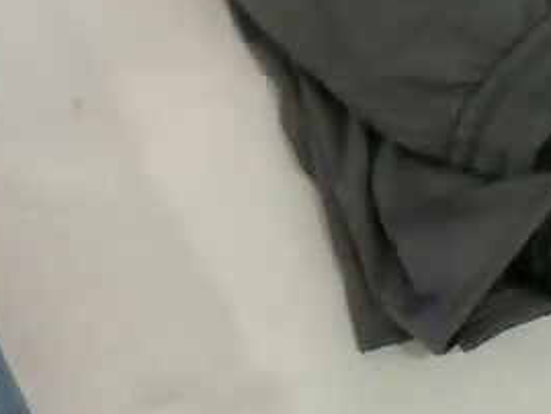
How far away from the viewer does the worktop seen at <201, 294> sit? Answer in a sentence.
Seen from the camera, the worktop seen at <201, 294> lies at a depth of 0.441 metres.

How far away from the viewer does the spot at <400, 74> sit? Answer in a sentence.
Seen from the camera, the spot at <400, 74> lies at a depth of 0.387 metres.

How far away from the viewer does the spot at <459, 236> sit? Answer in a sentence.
Seen from the camera, the spot at <459, 236> lies at a depth of 0.363 metres.

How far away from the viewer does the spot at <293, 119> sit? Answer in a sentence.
Seen from the camera, the spot at <293, 119> lies at a depth of 0.435 metres.

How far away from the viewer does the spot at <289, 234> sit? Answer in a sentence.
Seen from the camera, the spot at <289, 234> lies at a depth of 0.442 metres.

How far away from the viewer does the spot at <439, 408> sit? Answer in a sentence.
Seen from the camera, the spot at <439, 408> lies at a depth of 0.415 metres.

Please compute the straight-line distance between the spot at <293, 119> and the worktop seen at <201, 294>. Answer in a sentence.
From the spot at <293, 119> to the worktop seen at <201, 294> it is 0.117 metres.

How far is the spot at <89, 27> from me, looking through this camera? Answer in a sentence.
Along the camera's viewing axis, the spot at <89, 27> is 0.481 metres out.

